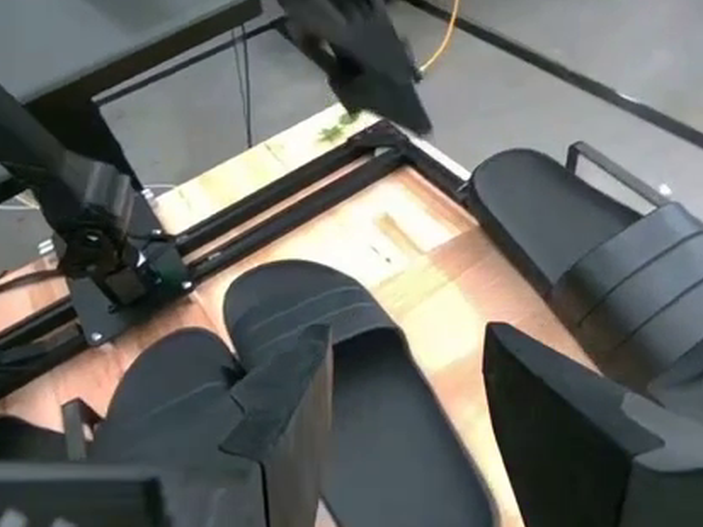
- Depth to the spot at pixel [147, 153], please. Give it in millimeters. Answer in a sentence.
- The distance between the lens and the spot at pixel [147, 153] is 2276 millimeters.
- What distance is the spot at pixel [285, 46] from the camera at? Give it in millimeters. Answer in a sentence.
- The distance from the camera to the spot at pixel [285, 46] is 2724 millimeters.
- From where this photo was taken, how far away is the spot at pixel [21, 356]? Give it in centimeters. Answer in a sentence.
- The camera is separated from the spot at pixel [21, 356] by 57.4 centimeters.
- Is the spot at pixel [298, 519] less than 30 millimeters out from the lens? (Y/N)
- N
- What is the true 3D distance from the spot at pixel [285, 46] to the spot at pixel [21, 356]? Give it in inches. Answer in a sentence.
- The spot at pixel [21, 356] lies at a distance from the spot at pixel [285, 46] of about 96.5 inches.
